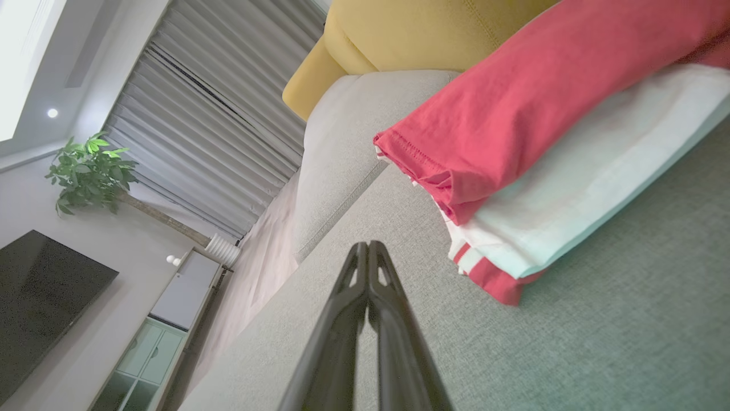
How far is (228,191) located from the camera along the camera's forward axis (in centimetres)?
375.8

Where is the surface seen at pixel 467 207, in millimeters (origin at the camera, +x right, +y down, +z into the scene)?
(58, -11, 157)

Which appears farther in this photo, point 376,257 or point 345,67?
point 345,67

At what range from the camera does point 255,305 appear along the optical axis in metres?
1.822

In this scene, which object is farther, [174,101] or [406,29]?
[174,101]

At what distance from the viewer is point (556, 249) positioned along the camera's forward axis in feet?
0.430

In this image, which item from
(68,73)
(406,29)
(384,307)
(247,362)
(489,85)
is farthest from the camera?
(68,73)

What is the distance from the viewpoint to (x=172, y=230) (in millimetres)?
3160

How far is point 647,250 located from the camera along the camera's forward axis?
4.67 inches

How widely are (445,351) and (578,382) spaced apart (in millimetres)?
66

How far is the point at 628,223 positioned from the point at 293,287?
36.5cm

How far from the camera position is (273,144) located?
11.736 feet

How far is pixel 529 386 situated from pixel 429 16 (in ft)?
2.026

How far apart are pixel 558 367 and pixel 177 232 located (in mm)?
3789

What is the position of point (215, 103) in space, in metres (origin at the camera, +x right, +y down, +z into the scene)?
(-1.763, -1.463, 3.267)

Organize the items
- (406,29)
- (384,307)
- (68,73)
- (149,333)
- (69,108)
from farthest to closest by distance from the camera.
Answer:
(69,108) > (68,73) > (149,333) > (406,29) > (384,307)

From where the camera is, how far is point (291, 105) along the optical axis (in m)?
2.638

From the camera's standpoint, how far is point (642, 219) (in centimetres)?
12.6

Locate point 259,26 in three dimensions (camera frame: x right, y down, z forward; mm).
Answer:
(-1151, -2189, 2994)

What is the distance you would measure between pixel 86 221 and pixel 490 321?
370.3 cm

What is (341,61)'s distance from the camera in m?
2.148

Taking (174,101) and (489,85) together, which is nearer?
(489,85)

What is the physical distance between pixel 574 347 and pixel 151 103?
4.238m
